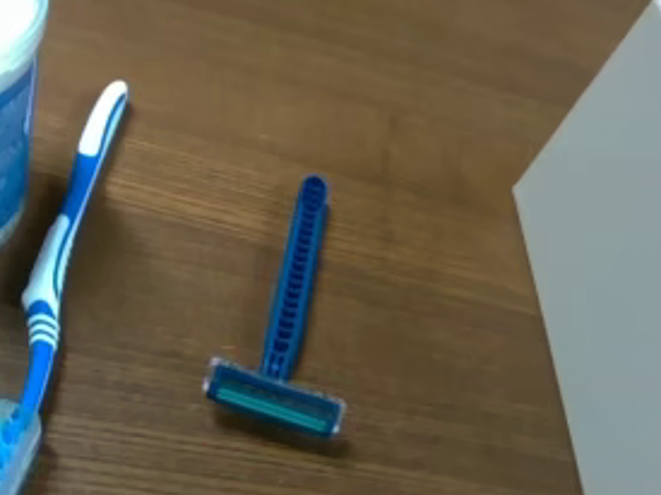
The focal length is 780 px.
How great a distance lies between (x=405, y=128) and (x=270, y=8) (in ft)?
0.315

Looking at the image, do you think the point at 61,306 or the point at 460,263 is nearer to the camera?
the point at 61,306

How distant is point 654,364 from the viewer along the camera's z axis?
24.7 cm

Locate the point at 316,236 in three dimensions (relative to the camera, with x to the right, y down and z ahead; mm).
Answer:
(-6, -4, 294)

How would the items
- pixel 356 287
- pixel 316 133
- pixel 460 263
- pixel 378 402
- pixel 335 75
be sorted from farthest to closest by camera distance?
pixel 335 75 → pixel 316 133 → pixel 460 263 → pixel 356 287 → pixel 378 402

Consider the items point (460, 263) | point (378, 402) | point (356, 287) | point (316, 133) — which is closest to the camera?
point (378, 402)

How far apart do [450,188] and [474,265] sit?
4.4 cm

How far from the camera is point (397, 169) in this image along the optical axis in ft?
1.150

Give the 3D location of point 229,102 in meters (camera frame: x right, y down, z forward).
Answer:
(-0.044, -0.063, 0.341)

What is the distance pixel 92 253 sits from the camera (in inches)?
10.32

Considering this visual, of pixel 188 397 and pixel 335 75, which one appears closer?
pixel 188 397

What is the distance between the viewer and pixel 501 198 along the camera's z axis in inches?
14.25

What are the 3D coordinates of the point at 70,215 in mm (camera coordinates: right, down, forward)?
(-87, -11, 257)

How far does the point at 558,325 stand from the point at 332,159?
115mm

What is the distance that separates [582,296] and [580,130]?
0.236ft

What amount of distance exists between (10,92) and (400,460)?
0.528 feet

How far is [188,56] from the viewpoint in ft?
1.152

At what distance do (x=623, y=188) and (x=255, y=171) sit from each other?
5.44 inches

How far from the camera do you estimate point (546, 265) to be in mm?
323

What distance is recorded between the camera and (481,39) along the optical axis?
0.451 meters

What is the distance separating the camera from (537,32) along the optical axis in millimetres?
481

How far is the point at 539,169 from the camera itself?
349 millimetres

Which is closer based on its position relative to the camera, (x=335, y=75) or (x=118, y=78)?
(x=118, y=78)
